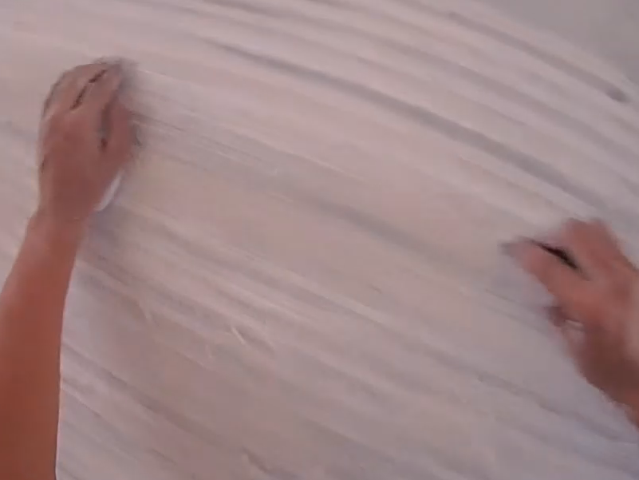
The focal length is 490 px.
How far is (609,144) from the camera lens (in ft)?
1.073

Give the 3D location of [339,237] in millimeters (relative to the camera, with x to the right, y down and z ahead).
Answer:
(15, -2, 362)

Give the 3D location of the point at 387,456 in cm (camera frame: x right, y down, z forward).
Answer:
(5.2, 16.6, 35.0)

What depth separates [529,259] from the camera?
0.309 meters

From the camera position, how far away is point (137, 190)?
1.297ft

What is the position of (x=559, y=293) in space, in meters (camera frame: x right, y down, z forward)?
(0.153, 0.031, 0.285)

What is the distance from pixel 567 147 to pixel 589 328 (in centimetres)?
14.2

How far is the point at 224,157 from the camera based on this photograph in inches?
15.01

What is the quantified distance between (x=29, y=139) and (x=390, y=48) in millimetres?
361

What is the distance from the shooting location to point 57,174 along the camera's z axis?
34.9 centimetres

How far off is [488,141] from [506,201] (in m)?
0.047

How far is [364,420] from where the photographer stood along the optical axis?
0.355 m

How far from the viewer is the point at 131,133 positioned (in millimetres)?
394

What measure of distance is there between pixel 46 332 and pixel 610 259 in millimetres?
382

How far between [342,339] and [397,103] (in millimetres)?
182

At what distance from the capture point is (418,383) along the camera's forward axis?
0.349 metres

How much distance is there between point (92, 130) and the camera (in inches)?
14.24
